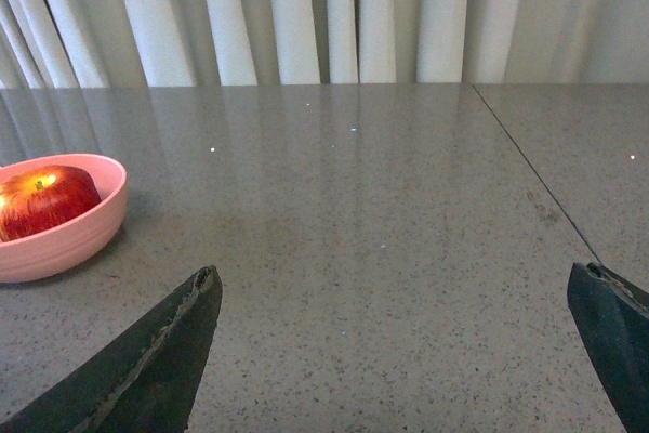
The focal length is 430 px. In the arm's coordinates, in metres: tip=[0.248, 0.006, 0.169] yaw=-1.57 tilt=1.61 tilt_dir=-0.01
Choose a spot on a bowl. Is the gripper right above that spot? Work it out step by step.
Bowl: pixel (54, 239)
Where the gripper would land: below the picture
Gap right in the picture ~ -0.209 m
Gap up in the picture ~ 0.158 m
Picture right, in the arm's axes = (cos(yaw), sin(yaw)) = (cos(-1.57), sin(-1.57)) = (0.001, -1.000)
Picture up, in the arm's axes = (-sin(yaw), cos(yaw)) = (1.000, 0.001)
Move = gap right * picture right + gap up * picture up = -0.209 * (0.001, -1.000) + 0.158 * (1.000, 0.001) = (0.158, 0.209) m
Goal = tip + move = (0.248, 0.006) + (0.158, 0.209) = (0.406, 0.215) m
Length of the move = sqrt(0.158**2 + 0.209**2) = 0.262 m
Lined up (within 0.02 m)? 0.262 >= 0.02, so no
